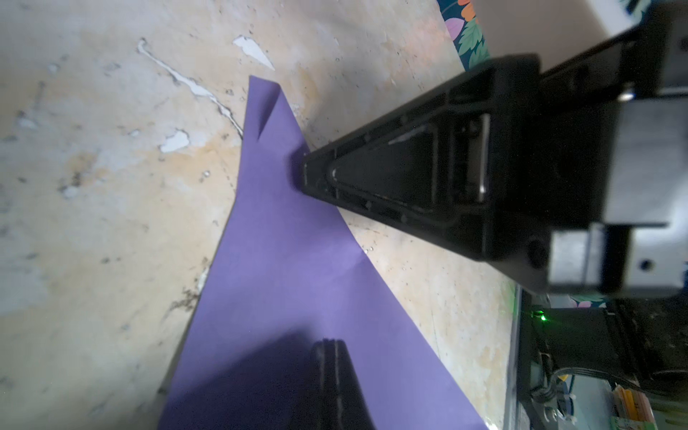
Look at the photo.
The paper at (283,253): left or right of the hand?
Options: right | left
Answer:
left
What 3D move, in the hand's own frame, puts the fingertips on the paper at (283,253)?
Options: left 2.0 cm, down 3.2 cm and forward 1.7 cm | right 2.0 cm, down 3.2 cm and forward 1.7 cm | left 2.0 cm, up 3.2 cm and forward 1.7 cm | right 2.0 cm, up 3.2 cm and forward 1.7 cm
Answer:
left 2.0 cm, up 3.2 cm and forward 1.7 cm
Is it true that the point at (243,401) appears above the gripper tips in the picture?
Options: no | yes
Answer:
no
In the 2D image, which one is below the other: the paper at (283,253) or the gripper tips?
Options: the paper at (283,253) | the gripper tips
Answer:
the gripper tips
